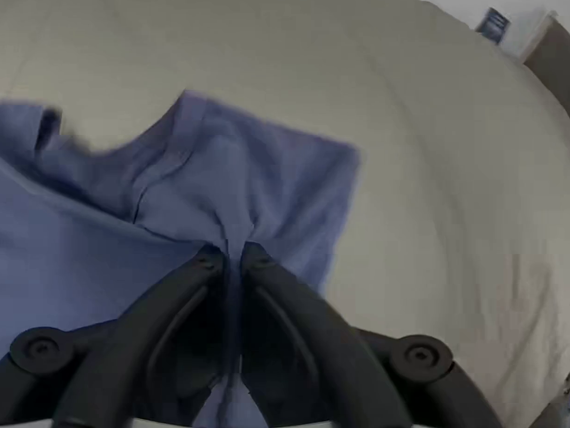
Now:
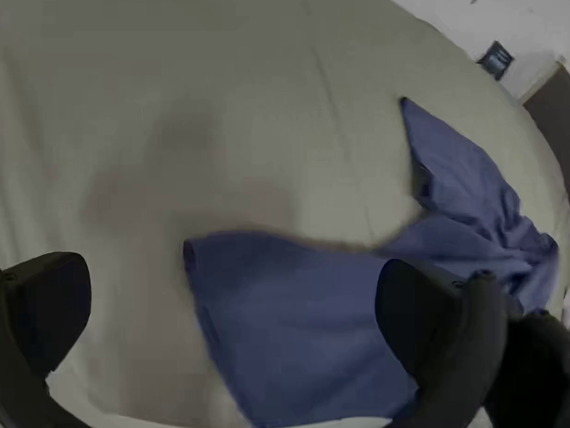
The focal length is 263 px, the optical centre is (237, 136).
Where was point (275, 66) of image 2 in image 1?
[340, 79]
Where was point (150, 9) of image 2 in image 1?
[210, 40]
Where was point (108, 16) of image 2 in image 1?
[173, 52]
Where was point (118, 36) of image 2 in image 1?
[194, 72]
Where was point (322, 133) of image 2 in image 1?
[396, 132]
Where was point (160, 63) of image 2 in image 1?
[248, 93]
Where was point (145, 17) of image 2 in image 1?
[210, 49]
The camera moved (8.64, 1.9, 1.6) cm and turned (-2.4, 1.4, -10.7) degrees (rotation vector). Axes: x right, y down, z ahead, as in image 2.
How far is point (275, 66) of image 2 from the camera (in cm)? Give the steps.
In image 1: (340, 79)
Lens distortion: too large to triangulate
Estimated depth ≈ 27.9 cm
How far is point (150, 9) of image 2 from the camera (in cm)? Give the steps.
In image 1: (210, 40)
Lens distortion: too large to triangulate
Estimated depth ≈ 27.9 cm
